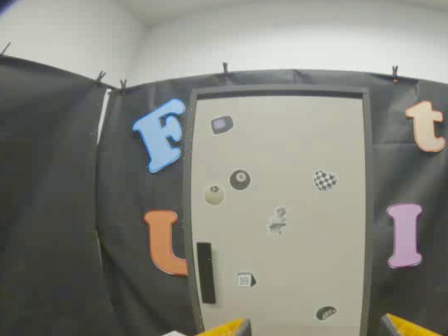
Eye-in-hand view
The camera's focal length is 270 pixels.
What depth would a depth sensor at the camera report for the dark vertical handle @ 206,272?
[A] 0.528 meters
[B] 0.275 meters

A

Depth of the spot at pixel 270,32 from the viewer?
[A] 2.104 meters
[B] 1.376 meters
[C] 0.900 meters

B

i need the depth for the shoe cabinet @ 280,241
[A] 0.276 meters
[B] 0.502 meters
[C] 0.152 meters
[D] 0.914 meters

B

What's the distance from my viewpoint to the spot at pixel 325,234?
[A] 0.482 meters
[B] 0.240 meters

A

